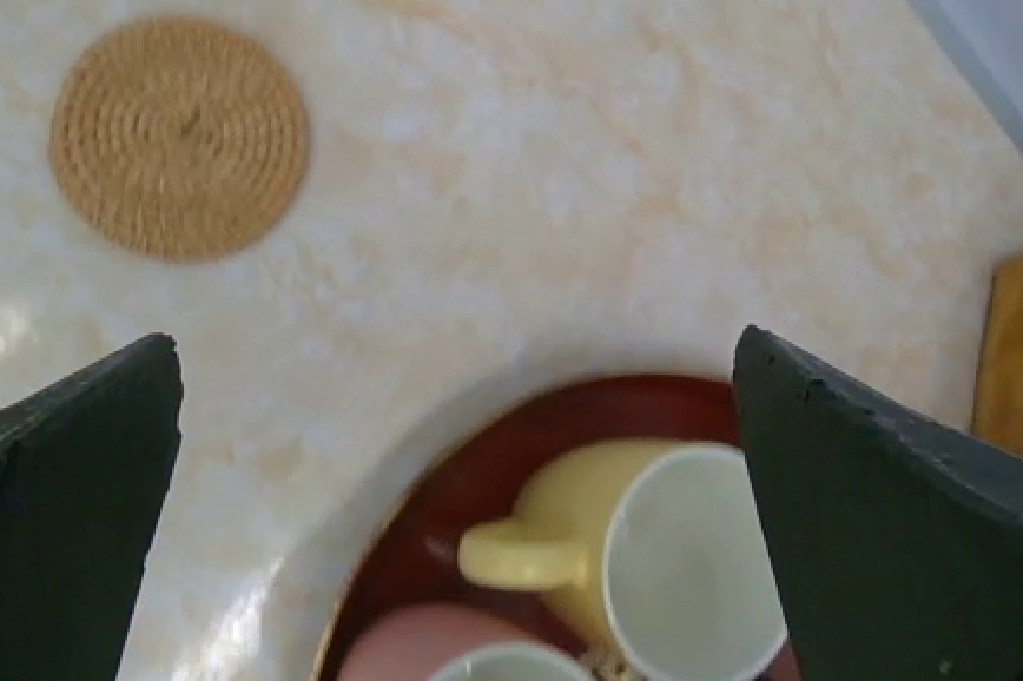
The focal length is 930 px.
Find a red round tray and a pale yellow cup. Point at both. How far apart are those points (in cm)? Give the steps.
Red round tray: pixel (470, 488), depth ≈ 38.6 cm
Pale yellow cup: pixel (637, 538), depth ≈ 35.9 cm
Gap in the image plane ≈ 6.7 cm
Depth gap = 38.6 - 35.9 = 2.7 cm
Straight-line distance = √(gap in the image plane² + depth gap²) = √(6.7² + 2.7²) = 7.2 cm
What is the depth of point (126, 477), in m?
0.123
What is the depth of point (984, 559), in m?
0.077
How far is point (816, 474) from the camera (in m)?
0.114
